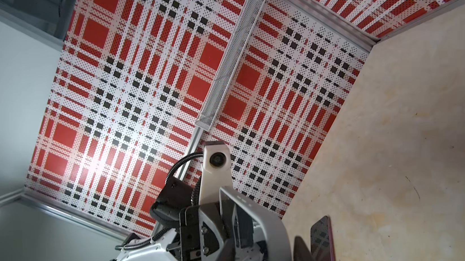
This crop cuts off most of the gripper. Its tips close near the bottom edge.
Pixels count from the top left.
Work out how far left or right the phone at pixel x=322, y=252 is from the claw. right: 5.5 inches
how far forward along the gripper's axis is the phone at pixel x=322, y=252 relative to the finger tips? 8.2 inches
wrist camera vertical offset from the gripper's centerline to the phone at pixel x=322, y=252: down: 12.1 inches
